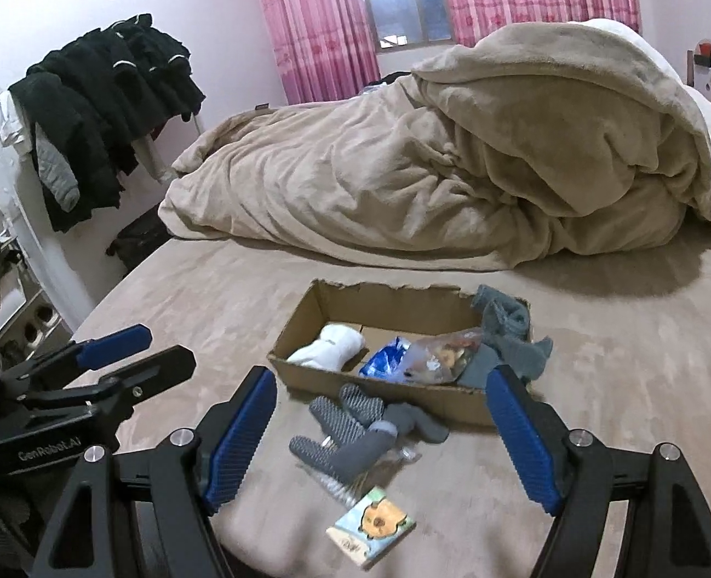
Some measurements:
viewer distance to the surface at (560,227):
42 cm.
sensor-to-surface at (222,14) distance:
184 cm.
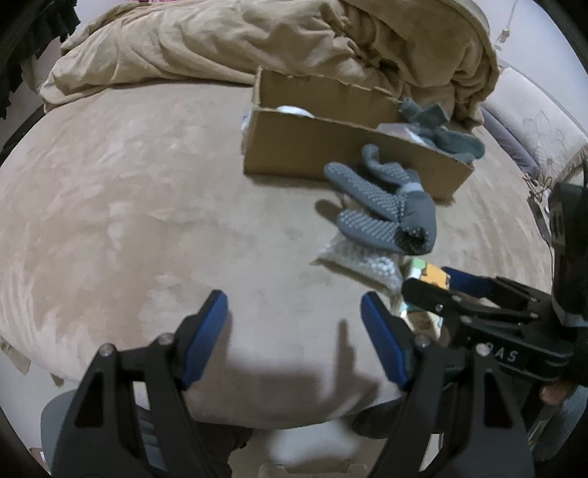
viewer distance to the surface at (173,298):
13 cm.
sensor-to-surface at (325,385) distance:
13 cm.
